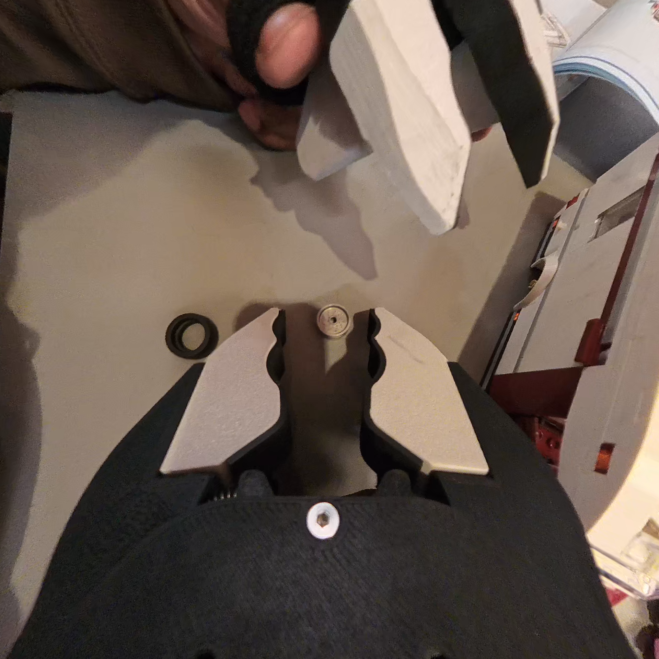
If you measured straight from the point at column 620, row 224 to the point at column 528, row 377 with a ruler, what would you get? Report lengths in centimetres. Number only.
7.0
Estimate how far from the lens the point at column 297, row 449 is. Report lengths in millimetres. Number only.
139
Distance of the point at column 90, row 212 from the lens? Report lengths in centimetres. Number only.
16.5
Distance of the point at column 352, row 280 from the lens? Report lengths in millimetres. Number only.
159
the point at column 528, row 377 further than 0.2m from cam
No.
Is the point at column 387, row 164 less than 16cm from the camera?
Yes.
